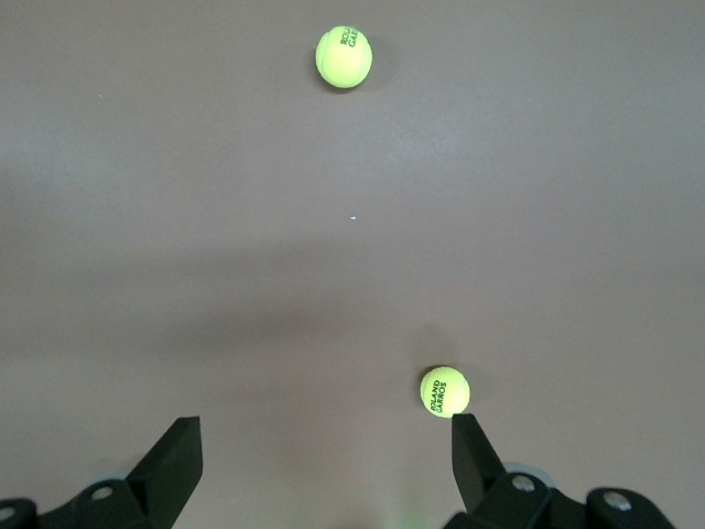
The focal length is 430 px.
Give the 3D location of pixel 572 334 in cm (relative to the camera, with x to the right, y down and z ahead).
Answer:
(32.0, 10.1, 62.4)

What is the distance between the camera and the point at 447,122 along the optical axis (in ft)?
1.851

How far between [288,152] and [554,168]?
1.187 ft

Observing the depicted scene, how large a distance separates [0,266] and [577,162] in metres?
0.811

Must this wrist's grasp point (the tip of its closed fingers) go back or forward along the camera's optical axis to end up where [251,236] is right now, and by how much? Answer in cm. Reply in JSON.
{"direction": "forward", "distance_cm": 42.4}

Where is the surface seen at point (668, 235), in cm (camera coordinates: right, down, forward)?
(44.4, -4.4, 59.8)

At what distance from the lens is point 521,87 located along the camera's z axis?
55.7 cm

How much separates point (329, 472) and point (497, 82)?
2.018 feet

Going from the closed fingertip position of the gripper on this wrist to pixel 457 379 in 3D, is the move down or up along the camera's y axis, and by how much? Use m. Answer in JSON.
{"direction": "down", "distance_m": 0.096}

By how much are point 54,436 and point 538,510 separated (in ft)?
2.511

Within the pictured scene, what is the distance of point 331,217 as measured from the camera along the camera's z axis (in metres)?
0.585

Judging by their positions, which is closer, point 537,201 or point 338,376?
point 537,201

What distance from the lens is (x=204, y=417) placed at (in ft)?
2.095

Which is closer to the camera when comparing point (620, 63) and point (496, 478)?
point (496, 478)

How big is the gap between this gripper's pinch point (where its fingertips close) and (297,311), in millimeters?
452

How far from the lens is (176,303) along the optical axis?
60.4cm

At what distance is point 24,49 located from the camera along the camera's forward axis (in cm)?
53.7

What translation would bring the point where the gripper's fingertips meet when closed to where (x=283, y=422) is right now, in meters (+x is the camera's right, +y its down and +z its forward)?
(-0.097, 0.177, 0.479)

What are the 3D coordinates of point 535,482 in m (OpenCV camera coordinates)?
(0.044, 0.053, 0.103)

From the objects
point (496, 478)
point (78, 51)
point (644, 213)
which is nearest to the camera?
point (496, 478)

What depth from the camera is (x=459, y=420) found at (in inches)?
5.84

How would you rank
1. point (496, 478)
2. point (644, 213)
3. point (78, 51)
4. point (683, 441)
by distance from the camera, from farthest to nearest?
point (683, 441), point (644, 213), point (78, 51), point (496, 478)

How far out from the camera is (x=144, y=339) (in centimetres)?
61.4

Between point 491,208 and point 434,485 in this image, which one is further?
point 434,485

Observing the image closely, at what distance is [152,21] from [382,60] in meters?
0.295

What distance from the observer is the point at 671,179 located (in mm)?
583

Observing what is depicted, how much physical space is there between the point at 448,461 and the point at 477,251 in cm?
33.2
